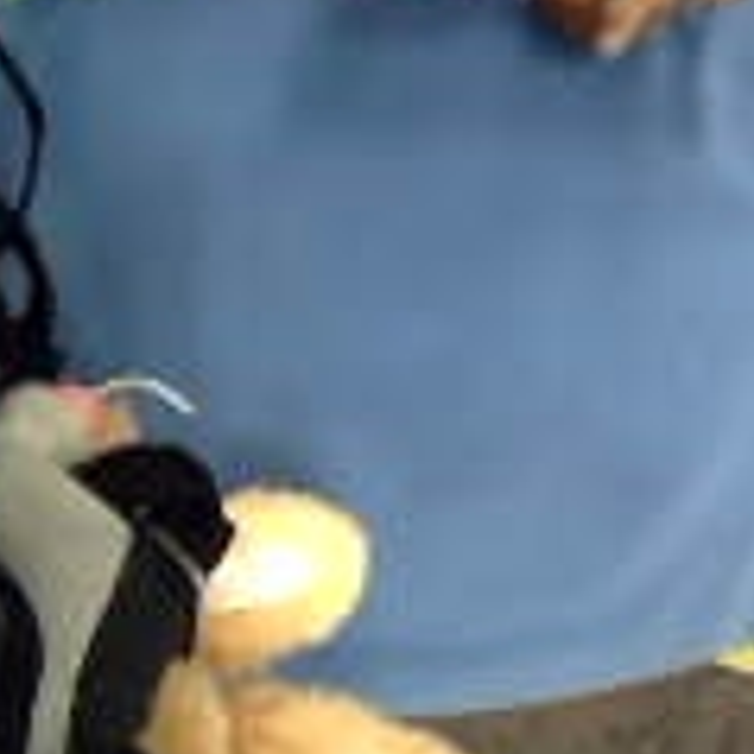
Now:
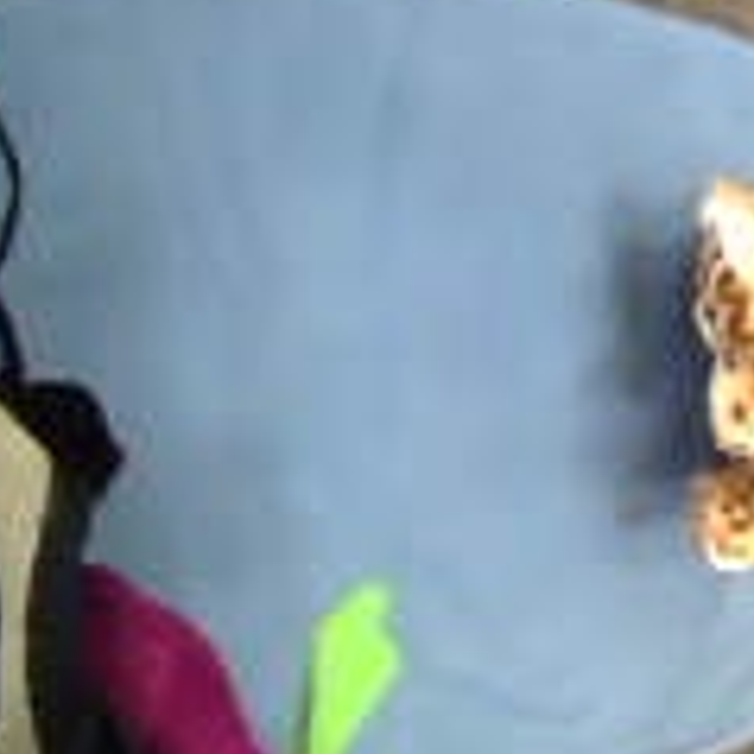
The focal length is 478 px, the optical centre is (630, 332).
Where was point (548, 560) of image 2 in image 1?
[245, 79]
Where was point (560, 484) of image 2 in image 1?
out of view
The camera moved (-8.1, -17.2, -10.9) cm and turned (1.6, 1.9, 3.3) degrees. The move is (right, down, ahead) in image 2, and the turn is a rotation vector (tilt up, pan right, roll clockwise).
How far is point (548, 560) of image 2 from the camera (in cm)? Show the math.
Same point in image 1: (245, 79)
Lens distortion: too large to triangulate
Depth by eye ≈ 21.1 cm
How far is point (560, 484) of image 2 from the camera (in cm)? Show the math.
Same point in image 1: out of view, so can't triangulate
Depth by eye ≈ 21.2 cm
